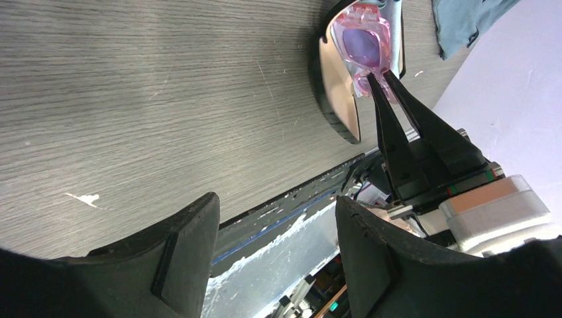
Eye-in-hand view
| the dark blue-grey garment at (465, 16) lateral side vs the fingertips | right |
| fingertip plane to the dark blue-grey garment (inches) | 13.7 |
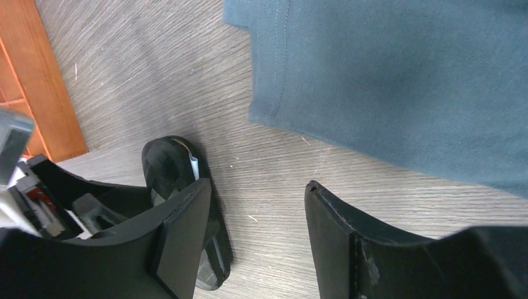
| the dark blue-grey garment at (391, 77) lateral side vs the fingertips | right |
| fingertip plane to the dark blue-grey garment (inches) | 1.3 |
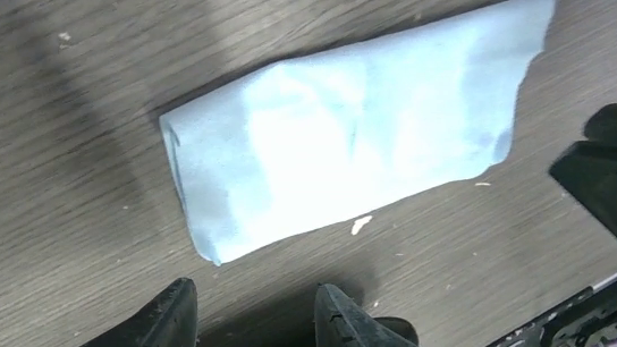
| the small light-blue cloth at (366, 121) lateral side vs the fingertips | right |
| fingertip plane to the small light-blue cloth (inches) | 2.0 |
